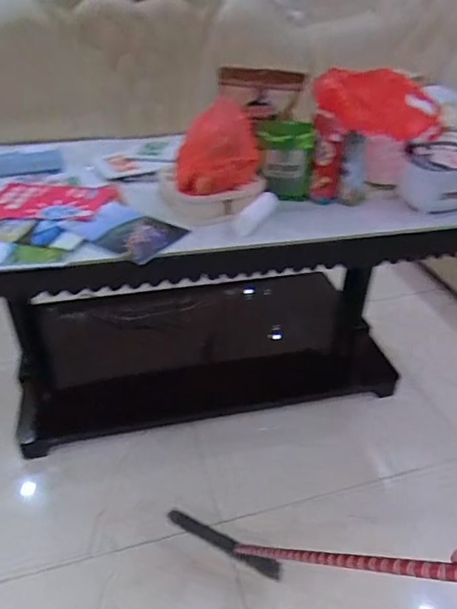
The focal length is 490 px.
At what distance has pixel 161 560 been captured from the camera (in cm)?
118.3

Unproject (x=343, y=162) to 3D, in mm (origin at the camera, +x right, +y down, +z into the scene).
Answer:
(294, -363, 1252)

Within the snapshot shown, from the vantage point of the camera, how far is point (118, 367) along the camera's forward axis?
2.112 m

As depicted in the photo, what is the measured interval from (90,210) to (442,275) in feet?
4.663

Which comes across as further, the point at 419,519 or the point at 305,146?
the point at 419,519

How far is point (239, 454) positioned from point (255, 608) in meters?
0.452

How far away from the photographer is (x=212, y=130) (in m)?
1.129

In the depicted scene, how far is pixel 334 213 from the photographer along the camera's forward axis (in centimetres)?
122.6

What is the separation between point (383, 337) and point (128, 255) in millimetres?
1124

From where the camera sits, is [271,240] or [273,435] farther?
[273,435]

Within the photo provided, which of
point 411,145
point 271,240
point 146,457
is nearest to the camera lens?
point 271,240

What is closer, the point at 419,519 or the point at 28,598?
the point at 28,598

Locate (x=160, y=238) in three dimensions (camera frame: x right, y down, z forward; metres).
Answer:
(-0.154, -0.150, 1.111)

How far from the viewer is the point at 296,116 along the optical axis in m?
1.245

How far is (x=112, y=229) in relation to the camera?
1125mm

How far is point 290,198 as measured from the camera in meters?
1.284

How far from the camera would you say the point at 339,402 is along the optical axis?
5.295 feet

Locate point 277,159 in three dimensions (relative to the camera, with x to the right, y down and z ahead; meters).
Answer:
(0.118, -0.351, 1.187)

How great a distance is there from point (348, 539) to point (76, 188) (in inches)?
46.05

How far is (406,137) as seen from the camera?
1.294 m

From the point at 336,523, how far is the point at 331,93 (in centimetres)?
110.4

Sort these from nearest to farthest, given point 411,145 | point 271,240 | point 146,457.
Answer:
point 271,240
point 411,145
point 146,457

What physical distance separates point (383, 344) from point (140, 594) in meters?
1.149
